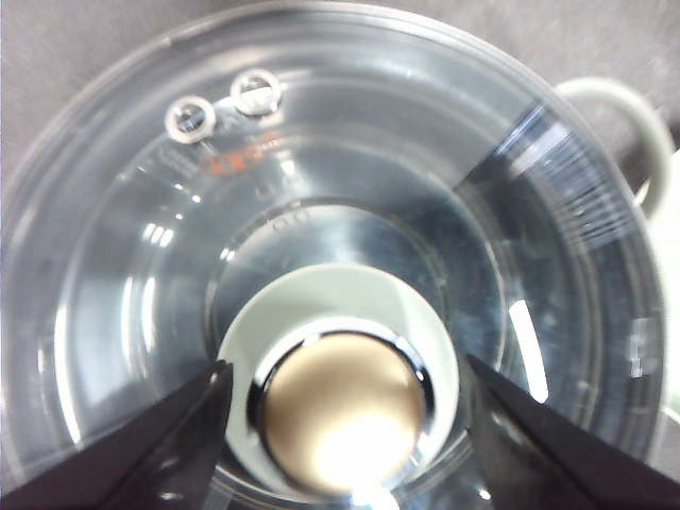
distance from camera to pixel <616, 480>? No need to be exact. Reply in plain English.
It's about 0.07 m away.
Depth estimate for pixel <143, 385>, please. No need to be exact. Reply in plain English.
0.23 m, roughly.
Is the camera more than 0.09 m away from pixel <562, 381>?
Yes
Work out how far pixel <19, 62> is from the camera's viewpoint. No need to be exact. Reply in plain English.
Depth: 0.30 m.
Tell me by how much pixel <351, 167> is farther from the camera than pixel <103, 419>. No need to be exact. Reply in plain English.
About 0.05 m.
